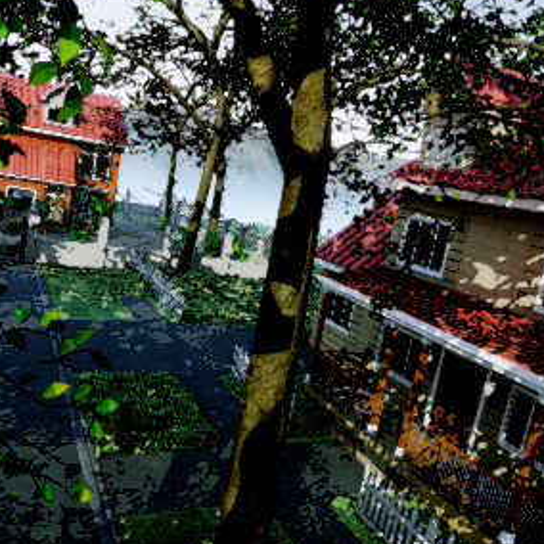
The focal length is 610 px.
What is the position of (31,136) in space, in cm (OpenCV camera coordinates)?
(-1578, -874, 4109)

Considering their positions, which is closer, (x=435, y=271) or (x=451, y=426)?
(x=451, y=426)

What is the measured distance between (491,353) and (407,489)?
346 centimetres

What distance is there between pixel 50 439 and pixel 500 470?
376 inches

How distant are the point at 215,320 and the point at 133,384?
7.73m

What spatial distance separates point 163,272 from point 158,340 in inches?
485

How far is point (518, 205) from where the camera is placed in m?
12.8

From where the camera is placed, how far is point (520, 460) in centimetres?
1250

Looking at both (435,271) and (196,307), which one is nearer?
(435,271)

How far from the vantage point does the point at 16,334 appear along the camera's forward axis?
395cm

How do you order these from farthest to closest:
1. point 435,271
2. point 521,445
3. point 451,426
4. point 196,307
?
point 196,307 → point 435,271 → point 451,426 → point 521,445

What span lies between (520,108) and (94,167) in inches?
1509

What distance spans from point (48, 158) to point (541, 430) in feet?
124

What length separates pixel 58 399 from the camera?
1456 centimetres

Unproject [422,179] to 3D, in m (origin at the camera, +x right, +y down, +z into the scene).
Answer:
(3.90, -2.34, 15.96)

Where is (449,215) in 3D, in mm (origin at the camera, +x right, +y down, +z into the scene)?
(4441, -1362, 15387)

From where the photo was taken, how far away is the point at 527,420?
41.0 ft

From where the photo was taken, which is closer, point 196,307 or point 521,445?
point 521,445

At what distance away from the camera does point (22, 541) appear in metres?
9.12

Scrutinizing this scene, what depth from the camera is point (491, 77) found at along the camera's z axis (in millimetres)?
7833

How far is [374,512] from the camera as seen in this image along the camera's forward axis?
453 inches

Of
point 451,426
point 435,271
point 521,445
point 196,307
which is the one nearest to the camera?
point 521,445

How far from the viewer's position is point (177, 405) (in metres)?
15.2
